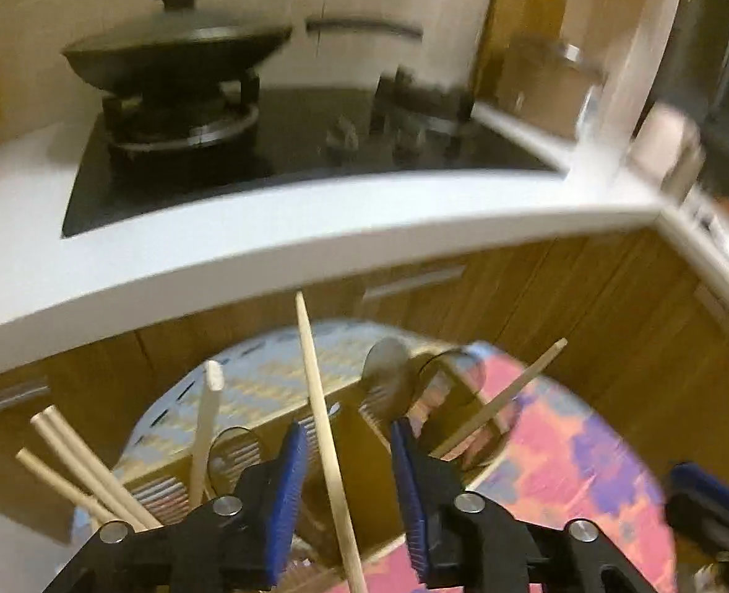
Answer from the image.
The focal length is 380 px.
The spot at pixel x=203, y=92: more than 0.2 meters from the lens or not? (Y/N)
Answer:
Y.
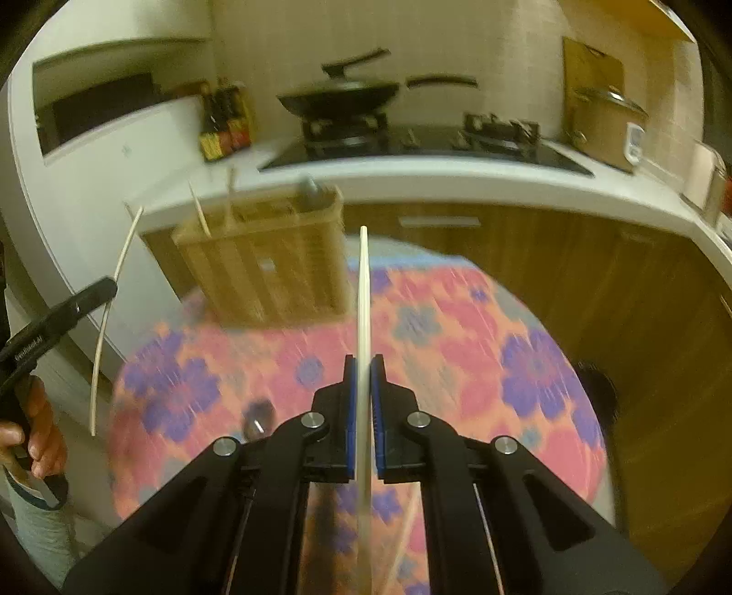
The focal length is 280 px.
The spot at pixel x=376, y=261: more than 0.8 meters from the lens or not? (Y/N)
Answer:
N.
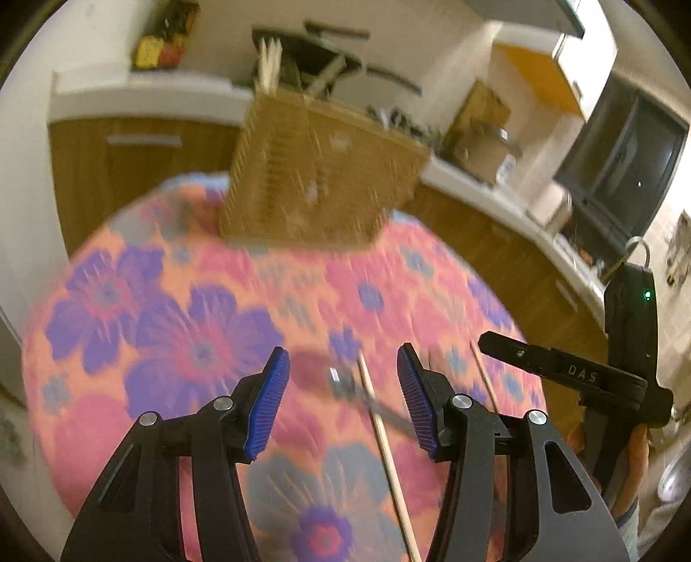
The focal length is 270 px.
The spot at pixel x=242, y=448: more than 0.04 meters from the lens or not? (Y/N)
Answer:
Y.
